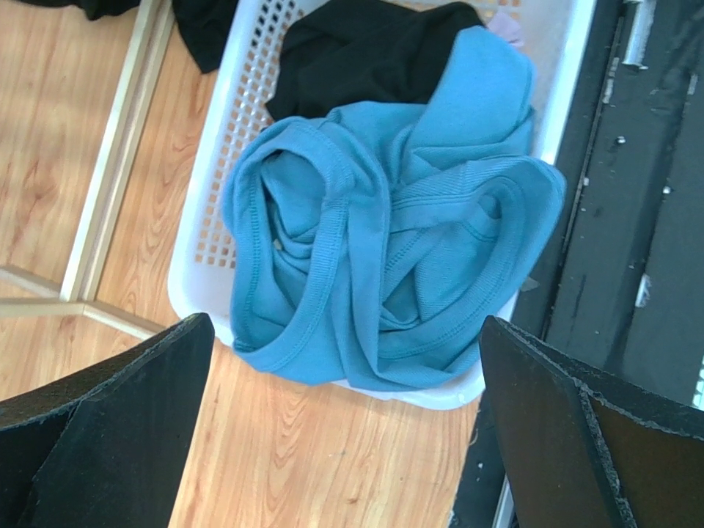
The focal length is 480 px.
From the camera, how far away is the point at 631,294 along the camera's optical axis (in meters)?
0.390

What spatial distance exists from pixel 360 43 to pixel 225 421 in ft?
1.226

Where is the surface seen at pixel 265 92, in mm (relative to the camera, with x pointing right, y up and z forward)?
(-77, 153, 423)

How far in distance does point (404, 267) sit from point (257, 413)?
24.9 centimetres

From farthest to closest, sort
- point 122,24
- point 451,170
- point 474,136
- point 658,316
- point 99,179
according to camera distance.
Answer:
1. point 122,24
2. point 99,179
3. point 658,316
4. point 474,136
5. point 451,170

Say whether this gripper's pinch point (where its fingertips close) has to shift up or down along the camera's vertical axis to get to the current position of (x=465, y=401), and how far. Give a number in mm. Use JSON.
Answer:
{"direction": "down", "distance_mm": 73}

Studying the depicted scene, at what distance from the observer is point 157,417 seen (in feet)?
0.346

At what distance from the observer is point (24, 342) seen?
1.838 feet

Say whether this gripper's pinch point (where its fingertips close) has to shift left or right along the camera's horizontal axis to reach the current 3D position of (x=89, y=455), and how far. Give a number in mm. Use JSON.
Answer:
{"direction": "left", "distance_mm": 42}

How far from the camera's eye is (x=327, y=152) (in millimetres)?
279

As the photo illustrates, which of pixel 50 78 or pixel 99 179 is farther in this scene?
pixel 50 78

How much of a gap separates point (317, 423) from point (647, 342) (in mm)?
297

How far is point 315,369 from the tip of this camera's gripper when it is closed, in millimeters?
190

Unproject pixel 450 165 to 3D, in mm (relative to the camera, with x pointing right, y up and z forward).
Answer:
(64, 64, 309)

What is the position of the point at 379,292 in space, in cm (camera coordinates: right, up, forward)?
(1.7, -1.8, 30.3)

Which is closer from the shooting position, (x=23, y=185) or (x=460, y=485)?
(x=460, y=485)

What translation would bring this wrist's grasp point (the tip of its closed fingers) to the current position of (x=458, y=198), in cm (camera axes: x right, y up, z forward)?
(6.5, 5.9, 13.5)

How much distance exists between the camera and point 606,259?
39.8 centimetres

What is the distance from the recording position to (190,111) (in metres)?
0.521

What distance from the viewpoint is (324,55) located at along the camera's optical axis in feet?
1.235

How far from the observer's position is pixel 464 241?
0.322 m

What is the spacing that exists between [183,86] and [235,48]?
0.544 ft

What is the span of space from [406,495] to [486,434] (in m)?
0.092

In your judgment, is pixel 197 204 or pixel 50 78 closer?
pixel 197 204

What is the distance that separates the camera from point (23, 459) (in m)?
0.062

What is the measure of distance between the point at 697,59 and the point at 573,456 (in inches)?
17.17

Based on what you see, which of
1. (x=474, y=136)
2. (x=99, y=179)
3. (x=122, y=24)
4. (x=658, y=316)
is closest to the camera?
(x=474, y=136)
